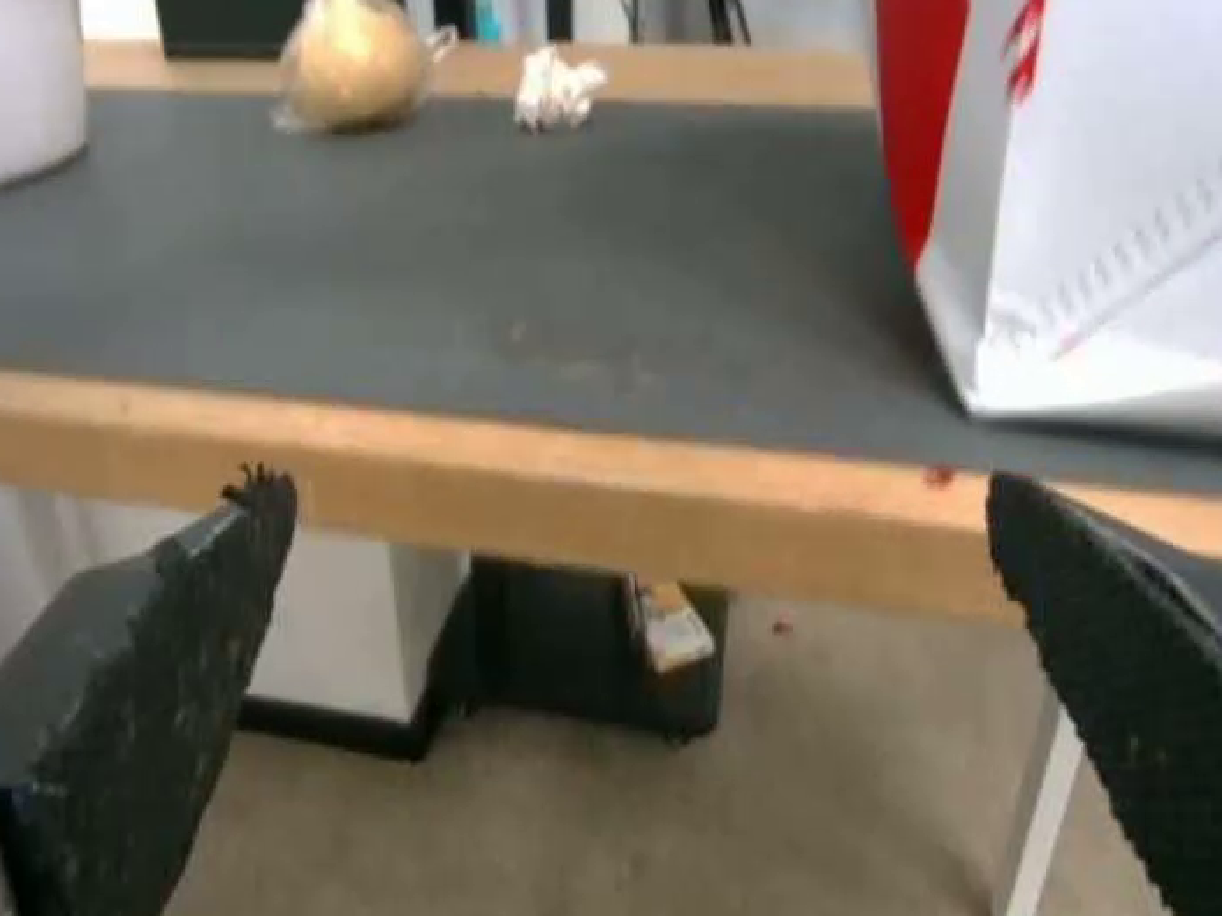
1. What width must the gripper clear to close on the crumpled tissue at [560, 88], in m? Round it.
Probably around 0.05 metres.
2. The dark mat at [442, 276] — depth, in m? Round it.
0.35 metres.
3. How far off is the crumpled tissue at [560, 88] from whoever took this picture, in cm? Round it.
About 53 centimetres from the camera.
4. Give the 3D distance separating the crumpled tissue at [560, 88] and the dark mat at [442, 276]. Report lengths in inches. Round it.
It comes to 9 inches.
